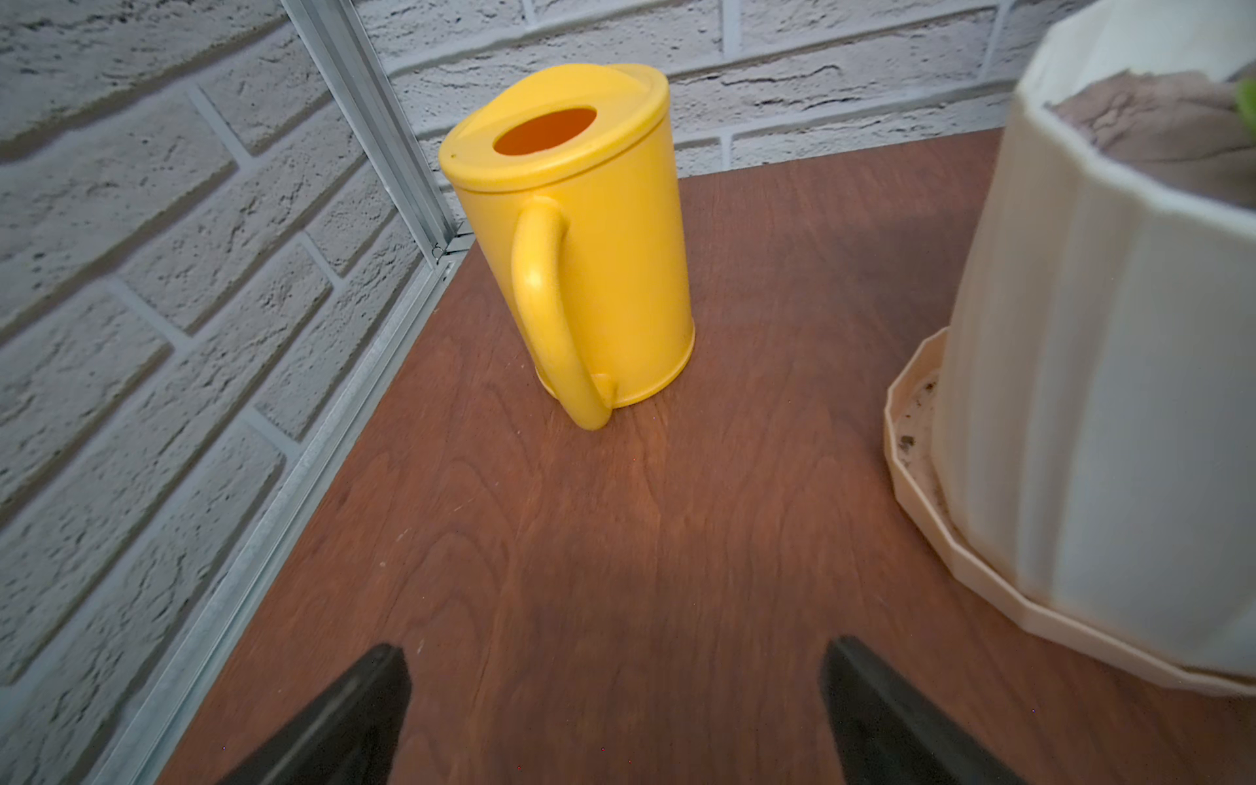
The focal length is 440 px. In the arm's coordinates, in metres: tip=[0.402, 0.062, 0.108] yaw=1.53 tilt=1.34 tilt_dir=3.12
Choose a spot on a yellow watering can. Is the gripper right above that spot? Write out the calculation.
Yellow watering can: at (577, 230)
Going straight down, the gripper lands at: (636, 770)
Offset right in the picture ≈ -0.015 m
Offset up in the picture ≈ 0.142 m
Picture right, in the arm's axes = (cos(yaw), sin(yaw)) = (cos(1.53), sin(1.53)) = (0.041, 0.999)
Picture up, in the arm's axes = (-sin(yaw), cos(yaw)) = (-0.999, 0.041)
Move = offset right * picture right + offset up * picture up = -0.015 * (0.041, 0.999) + 0.142 * (-0.999, 0.041) = (-0.142, -0.009) m
Target = tip + move = (0.402, 0.062) + (-0.142, -0.009) = (0.260, 0.053) m
Distance to move = sqrt((-0.142)^2 + (-0.009)^2) = 0.142 m
Lined up (within 0.02 m)? 0.142 >= 0.02, so no
